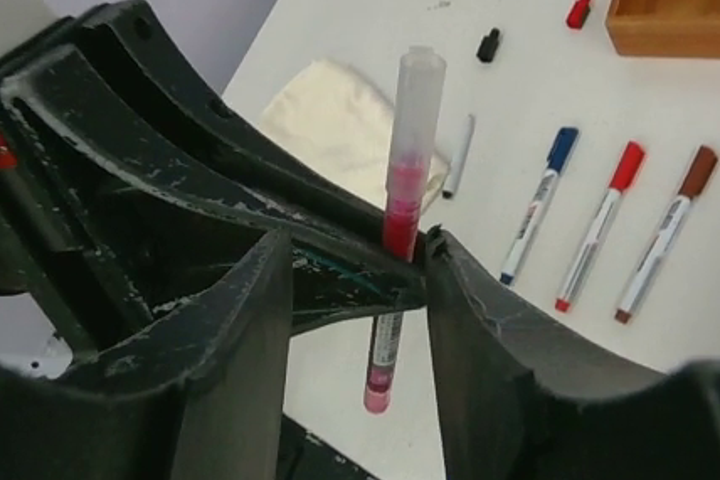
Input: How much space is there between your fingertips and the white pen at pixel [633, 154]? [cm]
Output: Around 40.2 cm to the white pen at pixel [633, 154].
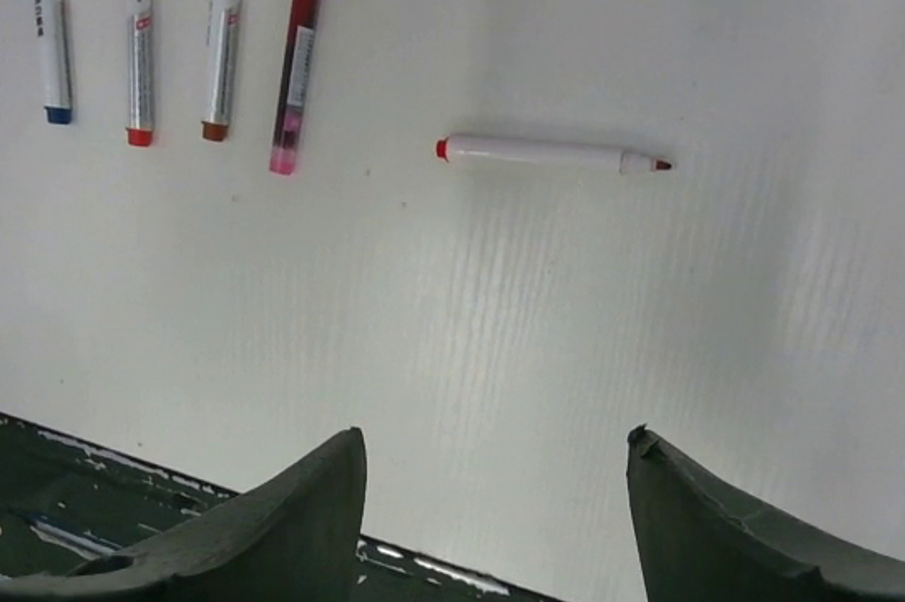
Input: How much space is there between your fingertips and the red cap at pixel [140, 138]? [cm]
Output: Around 24.7 cm to the red cap at pixel [140, 138].
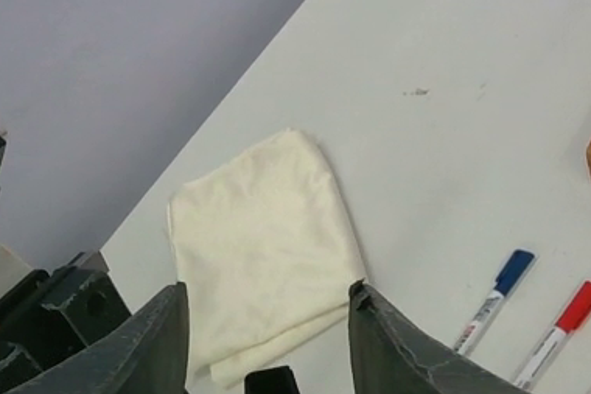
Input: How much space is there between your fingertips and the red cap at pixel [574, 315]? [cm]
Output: Around 35.4 cm to the red cap at pixel [574, 315].
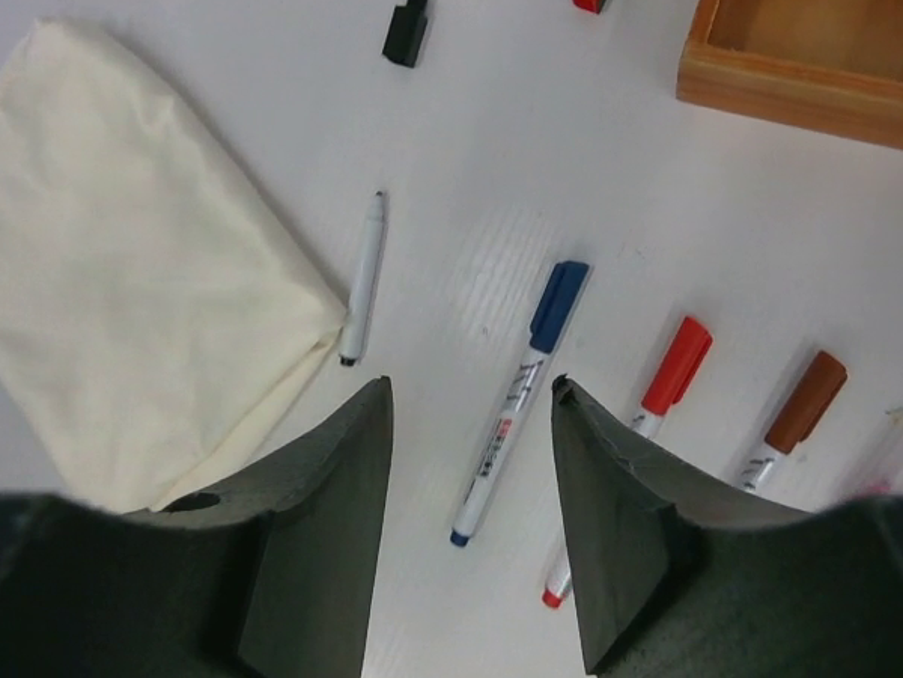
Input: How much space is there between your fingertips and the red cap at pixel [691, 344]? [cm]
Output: Around 12.2 cm to the red cap at pixel [691, 344].
